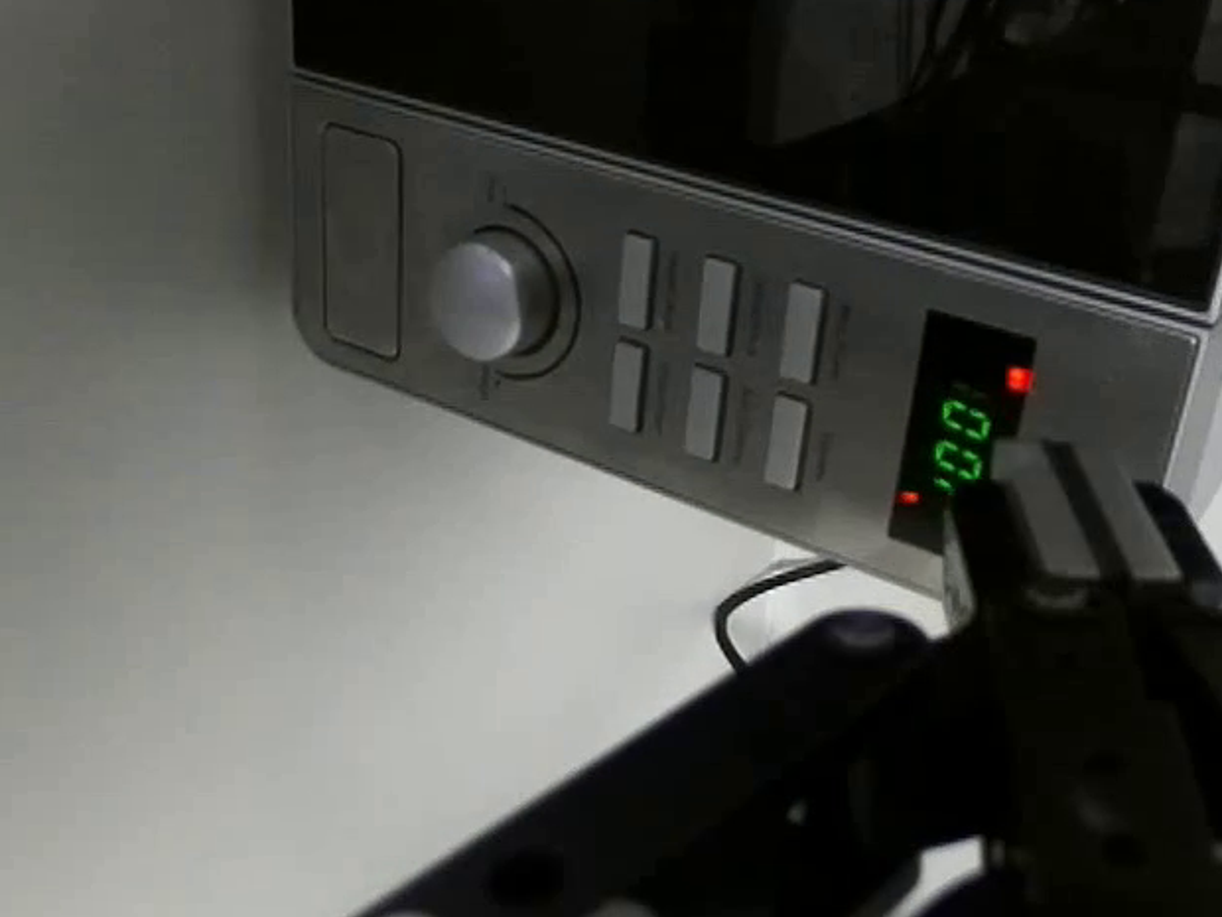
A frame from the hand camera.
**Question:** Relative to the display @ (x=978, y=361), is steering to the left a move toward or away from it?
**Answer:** away from

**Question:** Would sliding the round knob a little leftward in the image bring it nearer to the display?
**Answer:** no

